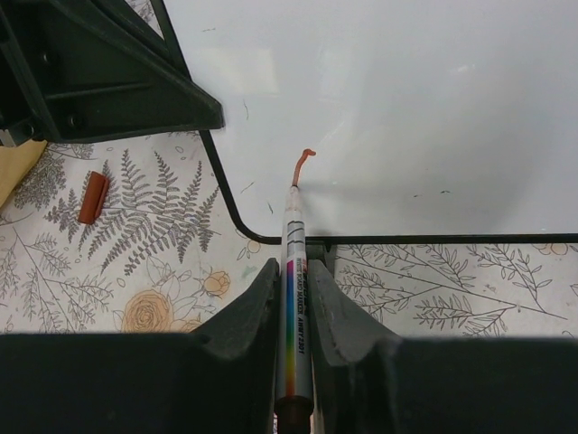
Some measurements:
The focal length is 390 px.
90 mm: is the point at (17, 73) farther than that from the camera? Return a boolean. True
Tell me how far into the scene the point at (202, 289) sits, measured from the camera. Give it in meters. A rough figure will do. 0.27 m from the camera.
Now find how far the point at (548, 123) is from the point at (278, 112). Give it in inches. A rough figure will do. It comes to 5 in.
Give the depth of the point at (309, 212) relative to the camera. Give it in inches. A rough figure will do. About 9 in.
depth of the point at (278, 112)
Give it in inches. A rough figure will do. Around 7 in.
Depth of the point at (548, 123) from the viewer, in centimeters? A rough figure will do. Its depth is about 16 cm.
